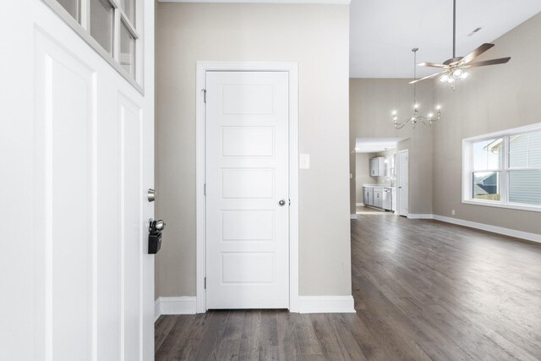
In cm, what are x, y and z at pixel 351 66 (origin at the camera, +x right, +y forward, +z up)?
(197, 616, 278)

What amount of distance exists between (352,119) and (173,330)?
6595 millimetres

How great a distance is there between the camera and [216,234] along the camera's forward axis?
219cm

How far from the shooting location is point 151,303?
1.03 metres

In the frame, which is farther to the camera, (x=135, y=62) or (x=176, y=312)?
(x=176, y=312)

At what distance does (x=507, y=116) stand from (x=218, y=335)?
619 centimetres

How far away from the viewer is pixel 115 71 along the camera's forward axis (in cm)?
77

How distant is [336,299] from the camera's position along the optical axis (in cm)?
213

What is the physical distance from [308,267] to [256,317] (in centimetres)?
58

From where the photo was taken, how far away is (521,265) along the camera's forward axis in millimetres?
3184

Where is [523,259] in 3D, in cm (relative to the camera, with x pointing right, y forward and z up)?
(342, 340, -107)

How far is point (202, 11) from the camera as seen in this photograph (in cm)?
218

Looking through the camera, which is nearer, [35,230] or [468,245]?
[35,230]

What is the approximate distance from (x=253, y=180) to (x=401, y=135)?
635 cm

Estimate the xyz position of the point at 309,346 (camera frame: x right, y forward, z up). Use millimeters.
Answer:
(265, 1698, -1115)

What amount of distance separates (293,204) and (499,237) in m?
4.97

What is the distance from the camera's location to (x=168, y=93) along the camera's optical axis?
7.14 ft

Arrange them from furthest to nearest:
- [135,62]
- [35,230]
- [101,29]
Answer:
[135,62]
[101,29]
[35,230]

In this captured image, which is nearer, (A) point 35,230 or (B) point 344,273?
(A) point 35,230

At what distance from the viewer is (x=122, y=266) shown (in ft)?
2.58

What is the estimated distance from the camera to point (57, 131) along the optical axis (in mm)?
516

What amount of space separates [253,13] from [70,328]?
242cm

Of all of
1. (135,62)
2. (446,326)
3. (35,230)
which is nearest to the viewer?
(35,230)
